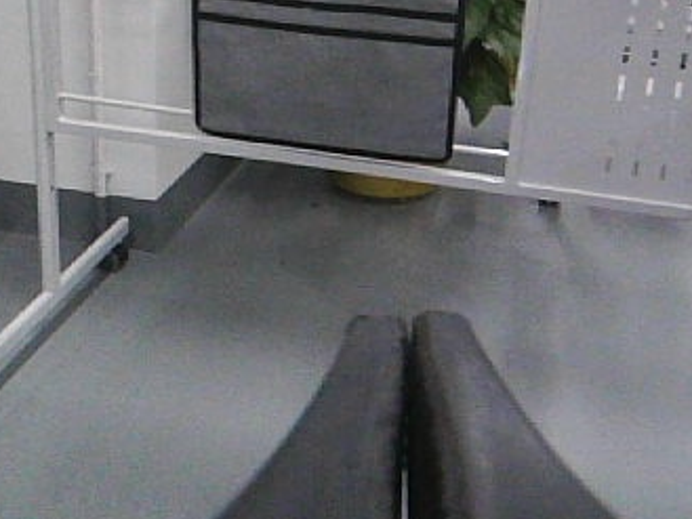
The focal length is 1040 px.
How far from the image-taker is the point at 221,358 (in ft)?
6.02

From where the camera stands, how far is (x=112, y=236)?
202.5cm

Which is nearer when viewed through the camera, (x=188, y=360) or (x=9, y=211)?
(x=188, y=360)

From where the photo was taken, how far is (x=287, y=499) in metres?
0.08

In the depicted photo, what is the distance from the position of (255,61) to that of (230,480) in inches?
23.81

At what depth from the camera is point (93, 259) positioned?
1.96 metres

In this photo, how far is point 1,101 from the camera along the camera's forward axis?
2.09 m

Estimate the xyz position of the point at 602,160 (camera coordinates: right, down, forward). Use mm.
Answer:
(369, -141, 1480)

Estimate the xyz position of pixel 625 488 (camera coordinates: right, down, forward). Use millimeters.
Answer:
(413, 336, 1578)

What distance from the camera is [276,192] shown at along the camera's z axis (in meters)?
2.46

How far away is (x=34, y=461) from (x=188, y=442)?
0.22m

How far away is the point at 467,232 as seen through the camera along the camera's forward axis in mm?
2315

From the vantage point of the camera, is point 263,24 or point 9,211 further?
point 9,211

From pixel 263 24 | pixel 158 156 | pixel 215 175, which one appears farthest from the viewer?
pixel 215 175

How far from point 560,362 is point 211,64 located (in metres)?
0.81

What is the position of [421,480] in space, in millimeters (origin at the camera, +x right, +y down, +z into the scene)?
(7, 21, 103)

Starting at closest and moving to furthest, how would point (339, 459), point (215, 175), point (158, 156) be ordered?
point (339, 459) < point (158, 156) < point (215, 175)

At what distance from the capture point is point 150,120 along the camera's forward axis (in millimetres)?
2005

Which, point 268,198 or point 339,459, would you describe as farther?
point 268,198

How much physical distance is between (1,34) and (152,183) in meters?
0.41

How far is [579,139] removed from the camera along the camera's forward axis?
4.839 ft

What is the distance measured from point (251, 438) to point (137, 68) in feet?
2.44

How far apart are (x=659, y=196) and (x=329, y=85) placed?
0.51m
